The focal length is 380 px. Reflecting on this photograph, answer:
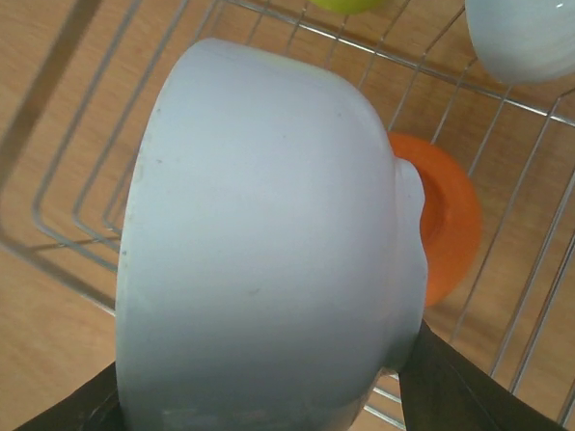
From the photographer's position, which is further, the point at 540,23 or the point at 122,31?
the point at 122,31

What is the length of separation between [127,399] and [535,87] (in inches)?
12.48

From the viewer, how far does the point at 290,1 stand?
307 millimetres

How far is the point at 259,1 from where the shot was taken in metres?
0.31

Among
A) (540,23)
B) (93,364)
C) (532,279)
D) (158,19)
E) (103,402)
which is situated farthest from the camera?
(158,19)

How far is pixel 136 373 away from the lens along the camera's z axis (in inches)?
2.65

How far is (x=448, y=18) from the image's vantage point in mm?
288

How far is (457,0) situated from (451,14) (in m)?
0.01

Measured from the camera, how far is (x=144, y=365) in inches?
2.64

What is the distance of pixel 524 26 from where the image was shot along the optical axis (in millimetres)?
187

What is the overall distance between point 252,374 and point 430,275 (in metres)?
0.15

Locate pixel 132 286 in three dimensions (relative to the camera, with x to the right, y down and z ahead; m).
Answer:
(-0.027, 0.012, 0.065)

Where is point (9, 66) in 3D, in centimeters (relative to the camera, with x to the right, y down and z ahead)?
(-25.0, -13.4, 33.5)

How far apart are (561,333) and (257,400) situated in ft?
0.88

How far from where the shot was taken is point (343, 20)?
0.30 meters

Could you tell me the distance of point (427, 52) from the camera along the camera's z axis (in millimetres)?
286

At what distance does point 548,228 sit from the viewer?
0.26m

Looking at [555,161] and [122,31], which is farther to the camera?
[122,31]

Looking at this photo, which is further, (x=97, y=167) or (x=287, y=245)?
(x=97, y=167)

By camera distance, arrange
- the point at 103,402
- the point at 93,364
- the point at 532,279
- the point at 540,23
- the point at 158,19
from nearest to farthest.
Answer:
the point at 103,402, the point at 540,23, the point at 532,279, the point at 93,364, the point at 158,19

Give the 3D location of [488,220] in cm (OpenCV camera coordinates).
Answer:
(14.1, 0.3, 26.5)

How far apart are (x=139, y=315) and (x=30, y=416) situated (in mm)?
314

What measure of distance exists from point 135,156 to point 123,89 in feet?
0.20
